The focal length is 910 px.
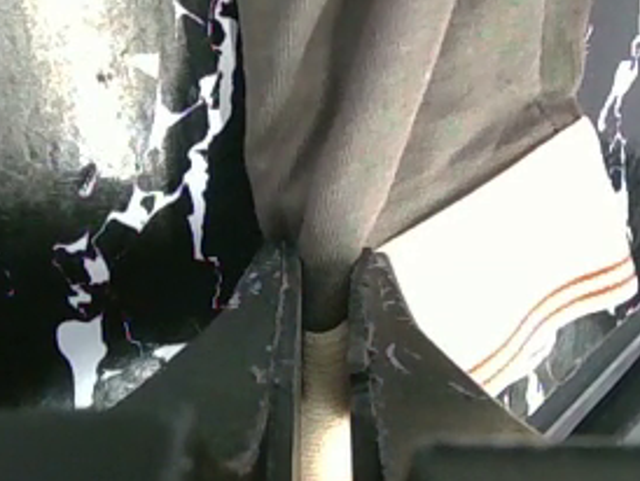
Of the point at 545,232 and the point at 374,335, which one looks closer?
the point at 374,335

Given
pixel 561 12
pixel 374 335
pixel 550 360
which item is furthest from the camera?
pixel 550 360

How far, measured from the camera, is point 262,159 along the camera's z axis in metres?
0.136

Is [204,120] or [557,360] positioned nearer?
[204,120]

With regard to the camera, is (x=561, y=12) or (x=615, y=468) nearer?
(x=615, y=468)

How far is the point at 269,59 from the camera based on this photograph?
0.428 feet

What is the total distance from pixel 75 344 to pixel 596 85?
148mm

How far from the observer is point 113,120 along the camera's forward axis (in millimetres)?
124

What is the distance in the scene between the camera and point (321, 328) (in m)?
0.138

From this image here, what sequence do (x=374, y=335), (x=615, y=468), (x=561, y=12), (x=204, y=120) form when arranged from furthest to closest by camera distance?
(x=561, y=12) → (x=204, y=120) → (x=374, y=335) → (x=615, y=468)

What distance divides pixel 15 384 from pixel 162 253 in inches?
1.07

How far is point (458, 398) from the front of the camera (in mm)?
88

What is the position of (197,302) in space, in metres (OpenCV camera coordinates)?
(-0.019, 0.009, 0.144)

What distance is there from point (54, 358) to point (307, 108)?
0.164ft

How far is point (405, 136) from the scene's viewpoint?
13.8cm

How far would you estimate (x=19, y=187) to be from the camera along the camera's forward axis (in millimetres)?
116

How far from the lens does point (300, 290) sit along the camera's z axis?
134 millimetres

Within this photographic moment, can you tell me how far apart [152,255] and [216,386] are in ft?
0.160

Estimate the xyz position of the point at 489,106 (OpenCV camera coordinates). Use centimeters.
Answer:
(2.9, -2.3, 15.5)

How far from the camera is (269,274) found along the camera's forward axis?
13.2cm

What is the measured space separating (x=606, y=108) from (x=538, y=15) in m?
0.080

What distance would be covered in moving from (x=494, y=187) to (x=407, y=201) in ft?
0.057

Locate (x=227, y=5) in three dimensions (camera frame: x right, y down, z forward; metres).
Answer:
(-0.014, -0.035, 0.132)
